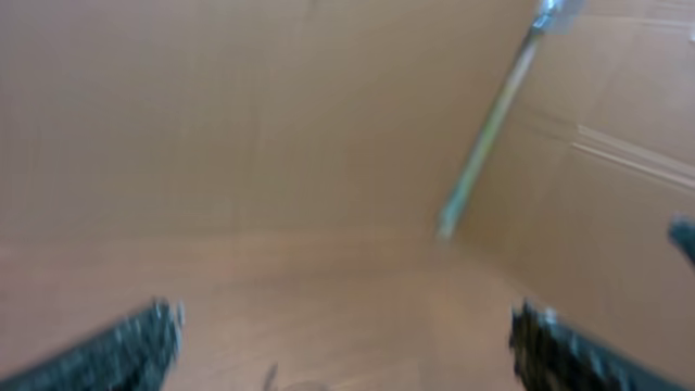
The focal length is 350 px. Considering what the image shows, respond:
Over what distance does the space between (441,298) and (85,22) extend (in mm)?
838

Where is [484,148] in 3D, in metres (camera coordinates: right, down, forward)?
(0.433, -0.155, 1.123)

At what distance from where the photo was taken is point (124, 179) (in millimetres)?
623

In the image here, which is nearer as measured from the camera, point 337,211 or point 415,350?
point 415,350

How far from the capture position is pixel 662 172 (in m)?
0.785

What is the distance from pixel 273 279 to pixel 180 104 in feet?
1.210

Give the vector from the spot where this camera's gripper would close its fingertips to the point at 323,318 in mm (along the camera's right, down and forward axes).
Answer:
(-47, 193, 561)

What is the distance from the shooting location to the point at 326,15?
671 mm

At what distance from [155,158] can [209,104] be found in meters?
0.136

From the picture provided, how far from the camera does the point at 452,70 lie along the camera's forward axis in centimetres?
91.5

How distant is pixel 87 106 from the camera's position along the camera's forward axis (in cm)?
54.2

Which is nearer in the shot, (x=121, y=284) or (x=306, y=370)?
(x=306, y=370)

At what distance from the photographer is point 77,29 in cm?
49.6

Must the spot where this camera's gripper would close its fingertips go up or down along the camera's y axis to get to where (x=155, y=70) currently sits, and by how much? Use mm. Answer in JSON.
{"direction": "up", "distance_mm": 239}

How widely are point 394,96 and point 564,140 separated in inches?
19.23

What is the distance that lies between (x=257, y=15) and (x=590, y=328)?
1049 millimetres

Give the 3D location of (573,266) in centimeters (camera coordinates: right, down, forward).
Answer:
(59.4, 18.4, 92.4)

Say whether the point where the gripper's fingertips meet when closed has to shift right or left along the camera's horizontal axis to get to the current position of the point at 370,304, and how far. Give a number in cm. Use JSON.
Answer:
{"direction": "right", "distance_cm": 4.6}

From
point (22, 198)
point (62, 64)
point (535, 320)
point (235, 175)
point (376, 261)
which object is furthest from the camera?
point (376, 261)

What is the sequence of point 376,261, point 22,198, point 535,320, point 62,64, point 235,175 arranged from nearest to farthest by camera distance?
1. point 535,320
2. point 62,64
3. point 22,198
4. point 235,175
5. point 376,261

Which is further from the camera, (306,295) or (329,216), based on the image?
(329,216)

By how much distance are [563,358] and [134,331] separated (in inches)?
3.65

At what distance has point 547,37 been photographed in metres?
0.977

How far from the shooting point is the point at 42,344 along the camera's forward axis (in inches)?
17.99

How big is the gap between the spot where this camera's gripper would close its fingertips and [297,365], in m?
0.514

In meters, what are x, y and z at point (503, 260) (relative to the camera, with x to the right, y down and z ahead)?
(0.473, 0.194, 1.077)

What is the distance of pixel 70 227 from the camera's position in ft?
2.007
